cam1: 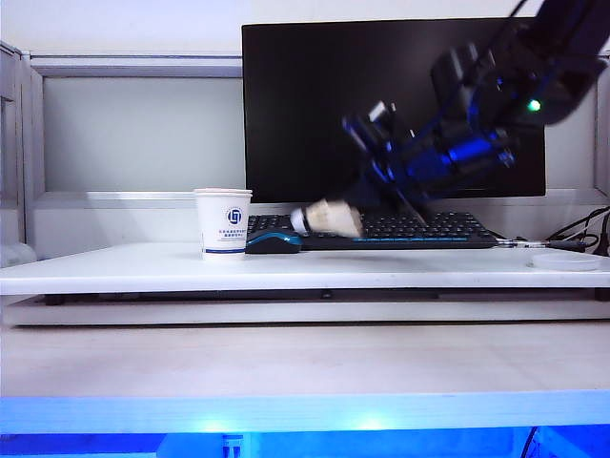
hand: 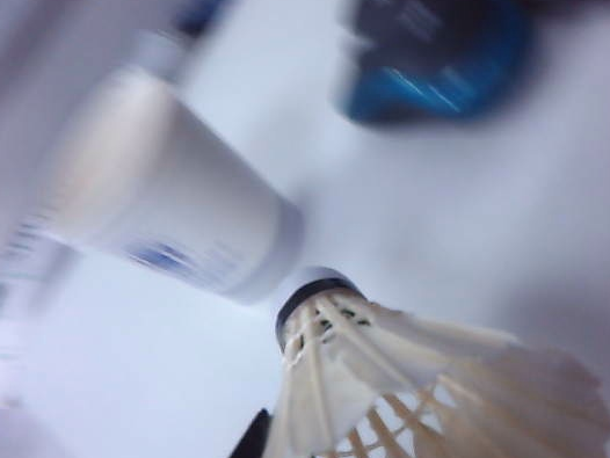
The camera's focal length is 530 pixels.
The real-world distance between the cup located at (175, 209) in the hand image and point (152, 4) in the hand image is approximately 556 mm.
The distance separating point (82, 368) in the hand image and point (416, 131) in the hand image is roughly 251 mm.
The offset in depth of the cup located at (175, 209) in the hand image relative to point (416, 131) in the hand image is -52 mm.
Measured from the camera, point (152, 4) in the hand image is 653 mm away.
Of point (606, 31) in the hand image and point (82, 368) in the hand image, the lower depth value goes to point (606, 31) in the hand image.
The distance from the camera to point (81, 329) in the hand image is 367 mm.
